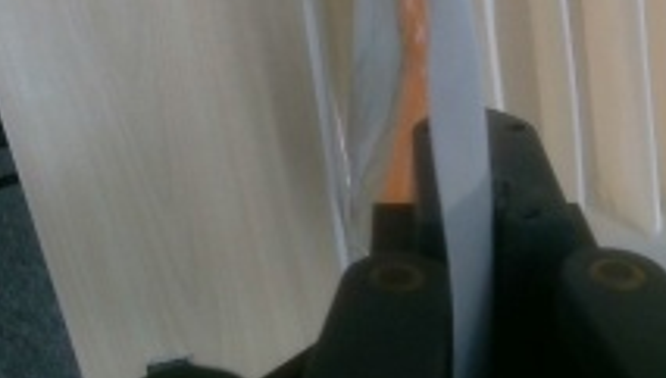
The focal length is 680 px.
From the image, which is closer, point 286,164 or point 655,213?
point 655,213

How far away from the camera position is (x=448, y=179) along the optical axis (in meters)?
0.084

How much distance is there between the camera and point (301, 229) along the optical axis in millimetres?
331

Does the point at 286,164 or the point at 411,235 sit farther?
the point at 286,164

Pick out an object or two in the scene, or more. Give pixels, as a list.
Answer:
- thin film (448, 213)

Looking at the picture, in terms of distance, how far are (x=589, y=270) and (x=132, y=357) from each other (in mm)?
316

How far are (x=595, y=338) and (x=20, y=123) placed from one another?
311 millimetres

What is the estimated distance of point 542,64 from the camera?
28.7 centimetres

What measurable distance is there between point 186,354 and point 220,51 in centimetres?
15.0

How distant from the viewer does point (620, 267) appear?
0.073 meters

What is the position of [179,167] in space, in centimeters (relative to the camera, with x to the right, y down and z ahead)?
(-7.0, -1.1, 32.5)

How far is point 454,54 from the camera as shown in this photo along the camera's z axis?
8.5cm

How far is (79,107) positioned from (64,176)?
0.110ft

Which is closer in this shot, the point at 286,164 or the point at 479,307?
the point at 479,307

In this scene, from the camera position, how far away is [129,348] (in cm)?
35.3

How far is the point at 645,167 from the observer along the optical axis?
0.256m

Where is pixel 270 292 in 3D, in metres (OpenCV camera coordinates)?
(-0.029, 0.049, 0.341)

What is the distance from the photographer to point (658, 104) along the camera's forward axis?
0.855 feet
